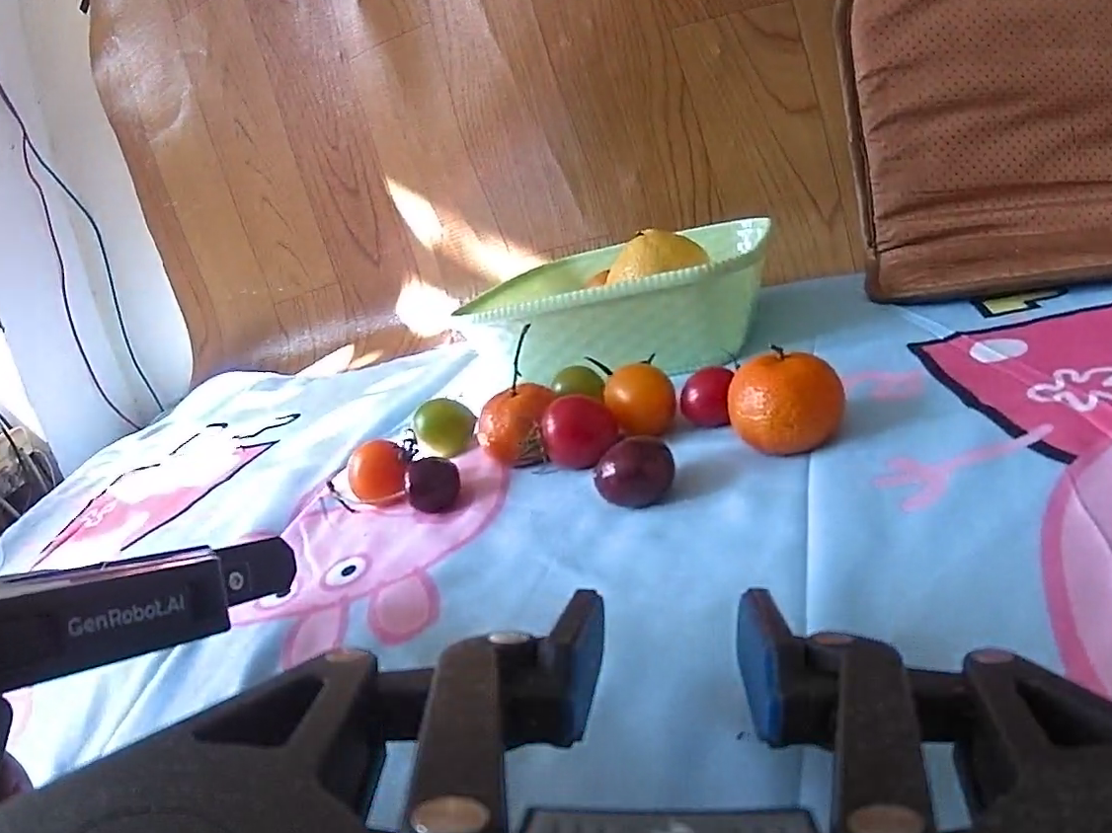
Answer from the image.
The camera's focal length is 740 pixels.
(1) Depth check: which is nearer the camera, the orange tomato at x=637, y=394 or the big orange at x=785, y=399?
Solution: It's the big orange.
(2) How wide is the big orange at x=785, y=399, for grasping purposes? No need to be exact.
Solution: roughly 0.04m
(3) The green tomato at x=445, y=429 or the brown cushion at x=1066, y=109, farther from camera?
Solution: Farther: the brown cushion
